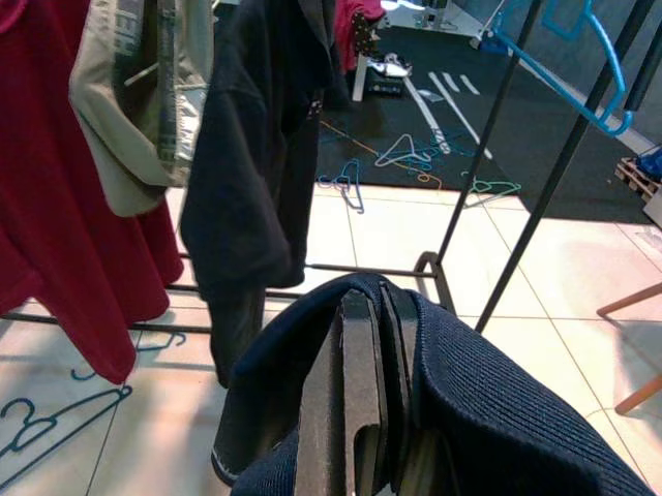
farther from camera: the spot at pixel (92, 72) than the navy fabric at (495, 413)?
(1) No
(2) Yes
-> 2
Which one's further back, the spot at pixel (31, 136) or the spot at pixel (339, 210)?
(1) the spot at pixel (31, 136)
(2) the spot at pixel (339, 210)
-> 2
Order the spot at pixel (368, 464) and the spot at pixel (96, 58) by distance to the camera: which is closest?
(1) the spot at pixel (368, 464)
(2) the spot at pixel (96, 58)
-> 1
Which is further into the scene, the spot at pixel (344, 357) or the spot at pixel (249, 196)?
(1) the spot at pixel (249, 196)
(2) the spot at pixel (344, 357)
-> 1
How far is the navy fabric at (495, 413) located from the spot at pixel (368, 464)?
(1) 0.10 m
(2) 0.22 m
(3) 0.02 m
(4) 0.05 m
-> 3
